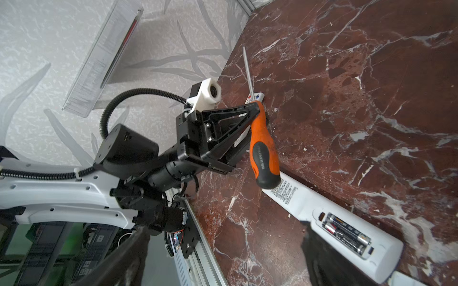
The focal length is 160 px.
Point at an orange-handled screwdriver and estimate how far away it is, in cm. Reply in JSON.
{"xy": [263, 150], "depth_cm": 17.3}
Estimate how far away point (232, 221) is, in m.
0.361
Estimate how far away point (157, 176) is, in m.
0.248
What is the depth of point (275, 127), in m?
0.365
